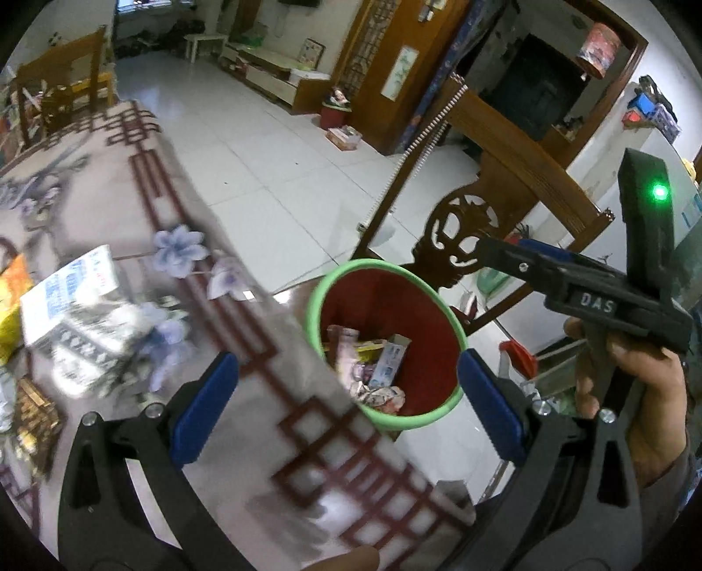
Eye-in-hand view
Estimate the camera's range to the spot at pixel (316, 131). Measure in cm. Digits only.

205.2

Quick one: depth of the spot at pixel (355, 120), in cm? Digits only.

212.5

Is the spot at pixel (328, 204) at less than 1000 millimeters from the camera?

no

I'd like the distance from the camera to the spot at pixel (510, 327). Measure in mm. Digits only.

1458

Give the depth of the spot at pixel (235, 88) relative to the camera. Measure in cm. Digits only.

221.7

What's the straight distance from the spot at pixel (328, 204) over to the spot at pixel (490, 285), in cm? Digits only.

110.0

